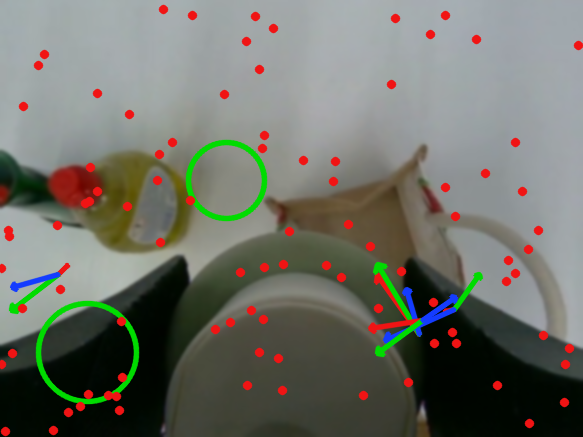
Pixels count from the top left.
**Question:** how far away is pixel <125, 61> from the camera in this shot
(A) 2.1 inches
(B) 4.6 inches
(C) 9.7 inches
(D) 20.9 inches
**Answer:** D

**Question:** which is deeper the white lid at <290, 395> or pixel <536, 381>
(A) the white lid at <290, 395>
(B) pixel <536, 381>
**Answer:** A

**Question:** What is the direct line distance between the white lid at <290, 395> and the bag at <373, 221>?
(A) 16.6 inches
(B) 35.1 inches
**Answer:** A

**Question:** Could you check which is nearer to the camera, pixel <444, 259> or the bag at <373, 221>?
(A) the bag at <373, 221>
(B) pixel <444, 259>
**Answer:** B

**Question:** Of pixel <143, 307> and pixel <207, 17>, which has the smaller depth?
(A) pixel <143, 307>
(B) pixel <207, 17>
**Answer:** A

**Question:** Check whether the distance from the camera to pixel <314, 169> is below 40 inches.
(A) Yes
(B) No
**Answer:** A

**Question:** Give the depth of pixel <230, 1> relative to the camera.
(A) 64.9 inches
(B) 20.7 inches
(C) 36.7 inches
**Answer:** B

